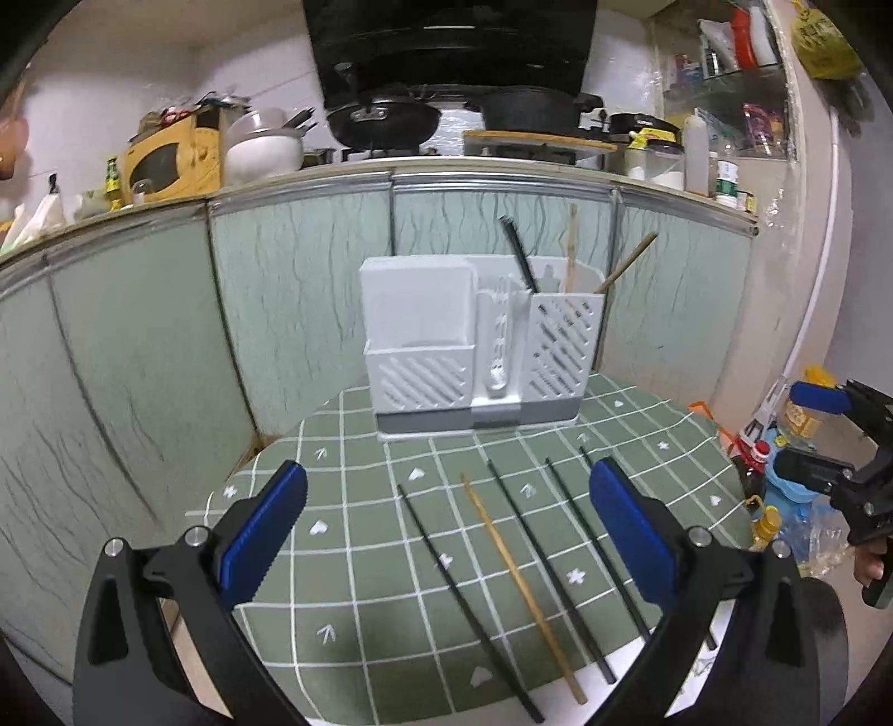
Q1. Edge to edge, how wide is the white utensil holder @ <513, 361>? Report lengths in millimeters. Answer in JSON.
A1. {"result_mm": 241}

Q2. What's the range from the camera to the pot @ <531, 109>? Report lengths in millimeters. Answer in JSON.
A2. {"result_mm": 668}

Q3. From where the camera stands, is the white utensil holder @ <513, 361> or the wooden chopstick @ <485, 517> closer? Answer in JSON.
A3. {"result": "wooden chopstick"}

